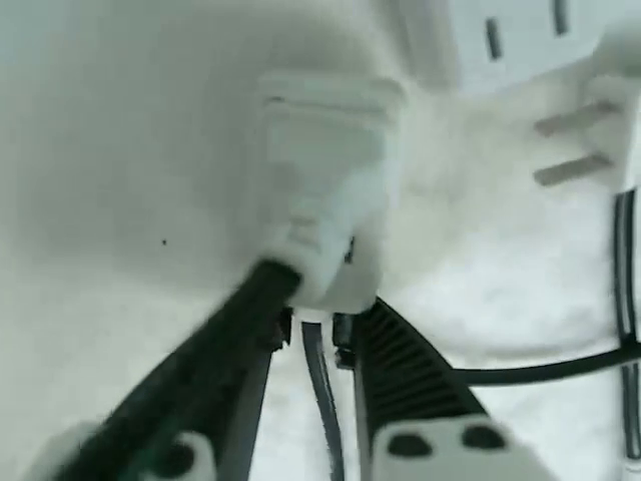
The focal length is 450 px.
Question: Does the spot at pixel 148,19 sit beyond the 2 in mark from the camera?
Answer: yep

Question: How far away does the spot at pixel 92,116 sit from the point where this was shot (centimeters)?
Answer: The z-distance from the camera to the spot at pixel 92,116 is 9.3 cm.

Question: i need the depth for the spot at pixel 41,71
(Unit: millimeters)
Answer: The spot at pixel 41,71 is at a depth of 88 mm.

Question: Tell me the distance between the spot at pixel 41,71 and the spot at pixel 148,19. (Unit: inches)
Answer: A straight line from the spot at pixel 41,71 to the spot at pixel 148,19 would be 0.9 in long.

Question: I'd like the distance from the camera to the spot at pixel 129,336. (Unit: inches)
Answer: The camera sees the spot at pixel 129,336 at a depth of 4.6 in.

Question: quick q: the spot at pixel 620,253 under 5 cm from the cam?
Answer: nope

